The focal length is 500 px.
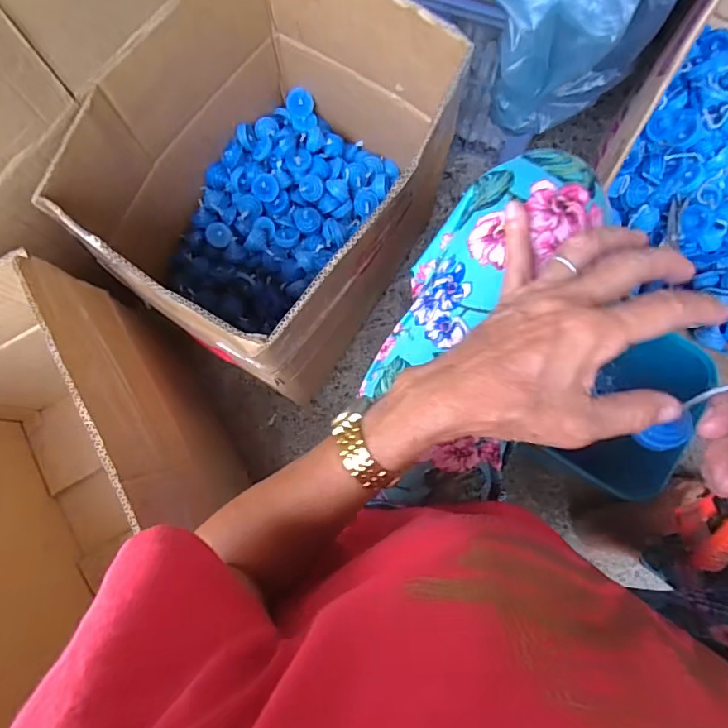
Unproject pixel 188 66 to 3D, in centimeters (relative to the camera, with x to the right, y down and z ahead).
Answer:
(-19.2, -32.5, 53.8)

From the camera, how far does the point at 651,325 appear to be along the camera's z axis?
23.8 cm

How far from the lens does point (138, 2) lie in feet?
1.466

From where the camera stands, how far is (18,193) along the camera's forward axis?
466mm

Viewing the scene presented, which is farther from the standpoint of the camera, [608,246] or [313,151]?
[313,151]

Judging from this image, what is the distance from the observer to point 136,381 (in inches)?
19.66

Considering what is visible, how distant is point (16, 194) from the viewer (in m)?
0.465

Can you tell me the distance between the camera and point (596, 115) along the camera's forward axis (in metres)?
0.850

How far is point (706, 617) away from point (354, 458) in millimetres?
311

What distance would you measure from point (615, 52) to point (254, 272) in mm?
485

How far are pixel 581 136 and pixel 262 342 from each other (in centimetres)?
71.4

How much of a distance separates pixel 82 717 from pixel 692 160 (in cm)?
78.2

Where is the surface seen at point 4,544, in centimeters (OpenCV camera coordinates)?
(-44.4, 22.3, 60.1)

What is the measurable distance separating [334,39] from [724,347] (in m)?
0.591

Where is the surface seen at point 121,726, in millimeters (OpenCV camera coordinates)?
(-61, 91, 123)

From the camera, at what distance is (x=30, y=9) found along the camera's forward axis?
0.372 metres

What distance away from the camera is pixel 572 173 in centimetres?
30.5

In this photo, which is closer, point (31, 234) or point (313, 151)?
point (31, 234)

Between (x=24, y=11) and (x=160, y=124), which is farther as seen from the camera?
(x=160, y=124)

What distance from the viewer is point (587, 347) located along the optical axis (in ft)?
0.763

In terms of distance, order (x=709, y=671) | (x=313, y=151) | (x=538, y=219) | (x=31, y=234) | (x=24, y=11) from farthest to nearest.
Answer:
(x=313, y=151) > (x=31, y=234) > (x=24, y=11) > (x=538, y=219) > (x=709, y=671)

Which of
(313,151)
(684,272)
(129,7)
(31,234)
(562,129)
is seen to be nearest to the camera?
(684,272)

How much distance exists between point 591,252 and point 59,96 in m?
0.467
